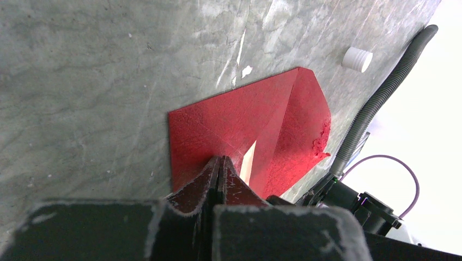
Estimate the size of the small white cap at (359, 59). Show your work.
Real span: about 2.5 cm
Endpoints: (344, 55), (369, 63)
Span in the image = sqrt((369 - 344)^2 + (63 - 55)^2) = 26 px
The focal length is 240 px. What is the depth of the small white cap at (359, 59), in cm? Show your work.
Distance = focal length * real span / span in the image = 240 * 2.5 / 26 = 23.1 cm
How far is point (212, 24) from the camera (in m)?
0.10
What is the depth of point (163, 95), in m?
0.10
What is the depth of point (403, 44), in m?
0.42
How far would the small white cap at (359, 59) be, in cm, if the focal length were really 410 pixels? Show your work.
Distance = focal length * real span / span in the image = 410 * 2.5 / 26 = 39.4 cm
